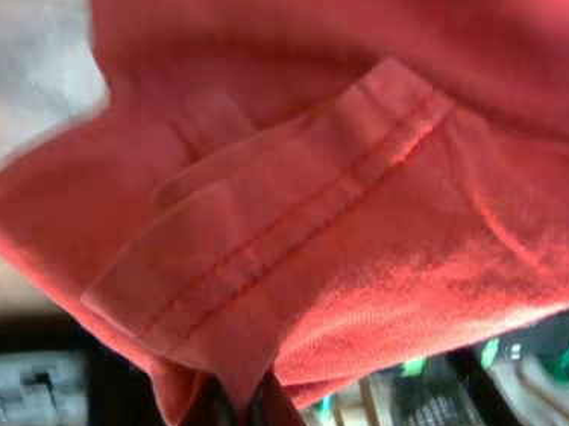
From this vantage point, how far off is the spot at (28, 296)?
Answer: About 29.3 centimetres
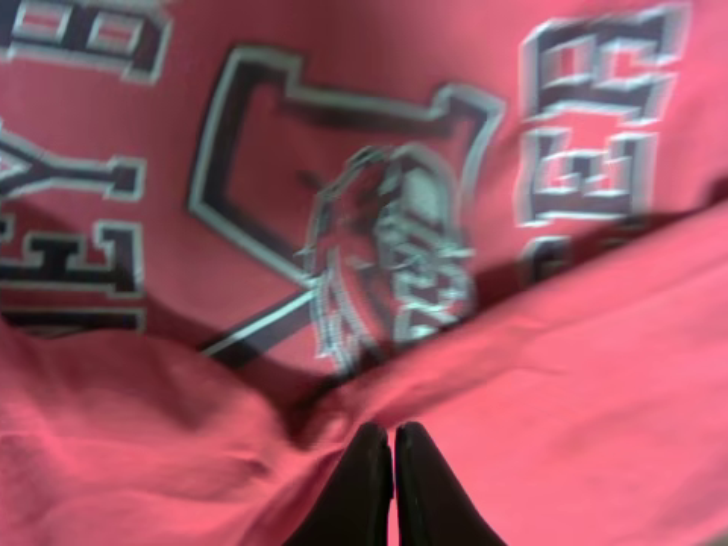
From this vantage point, how far off is the spot at (49, 134)?
Answer: About 14.3 centimetres
